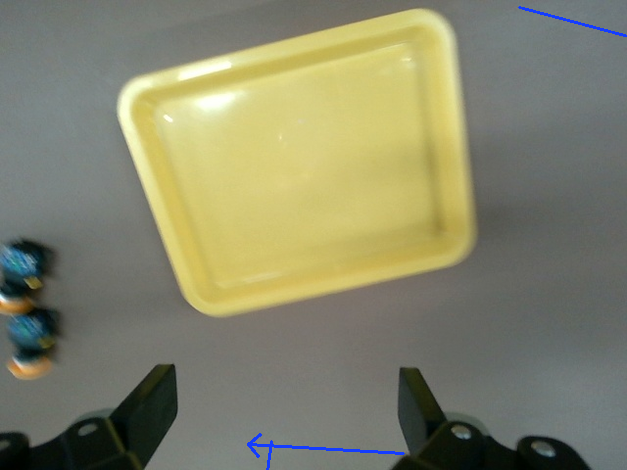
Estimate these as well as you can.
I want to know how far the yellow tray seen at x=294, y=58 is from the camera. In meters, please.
0.370m.

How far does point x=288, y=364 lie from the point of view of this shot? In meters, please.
0.496m.

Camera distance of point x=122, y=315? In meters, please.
0.471m.

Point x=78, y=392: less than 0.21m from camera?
Nope.

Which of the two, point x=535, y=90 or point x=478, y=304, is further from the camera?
Point x=478, y=304.

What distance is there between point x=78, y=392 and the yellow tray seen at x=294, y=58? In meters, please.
0.504m.

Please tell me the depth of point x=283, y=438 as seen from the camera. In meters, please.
0.530m.

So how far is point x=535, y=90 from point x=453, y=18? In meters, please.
0.118m.

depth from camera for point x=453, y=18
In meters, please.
0.380m.

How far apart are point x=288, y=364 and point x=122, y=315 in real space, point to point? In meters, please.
0.219m.

